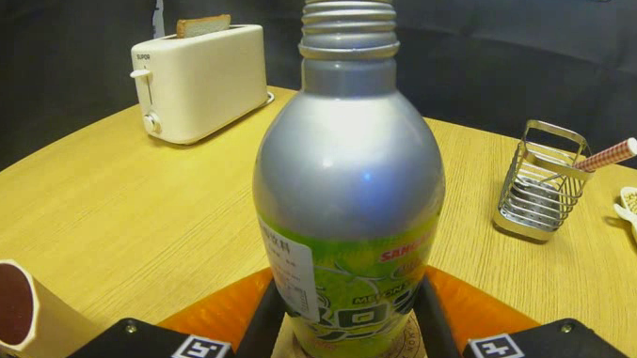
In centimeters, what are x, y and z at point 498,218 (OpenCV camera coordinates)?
(16.9, 4.8, 25.8)

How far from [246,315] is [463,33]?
59.8 cm

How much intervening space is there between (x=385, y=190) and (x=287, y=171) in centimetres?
2.6

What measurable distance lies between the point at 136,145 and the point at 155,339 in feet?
1.68

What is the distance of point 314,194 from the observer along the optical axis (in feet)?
0.26

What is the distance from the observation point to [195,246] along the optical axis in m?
0.29

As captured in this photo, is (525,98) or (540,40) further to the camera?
(525,98)

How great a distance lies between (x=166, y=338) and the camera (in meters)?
0.08

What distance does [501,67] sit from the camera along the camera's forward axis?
0.47 m

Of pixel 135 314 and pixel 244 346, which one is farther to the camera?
pixel 135 314

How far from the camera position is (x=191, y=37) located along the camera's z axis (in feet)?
1.39

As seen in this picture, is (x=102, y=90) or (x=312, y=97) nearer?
(x=312, y=97)

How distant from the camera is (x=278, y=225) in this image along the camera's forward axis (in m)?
0.09

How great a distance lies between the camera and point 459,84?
0.53 m

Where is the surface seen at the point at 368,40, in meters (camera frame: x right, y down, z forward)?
(0.013, -0.042, 0.073)

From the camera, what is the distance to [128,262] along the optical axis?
267mm

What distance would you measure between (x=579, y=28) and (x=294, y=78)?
65.6cm

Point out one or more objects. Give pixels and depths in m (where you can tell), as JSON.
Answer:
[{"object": "wire rack", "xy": [541, 181]}, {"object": "bottle", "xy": [348, 194], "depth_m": 0.077}, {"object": "toaster", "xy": [201, 83], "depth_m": 0.422}, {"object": "tabletop", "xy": [138, 214], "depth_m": 0.331}, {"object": "cup", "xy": [16, 312]}]
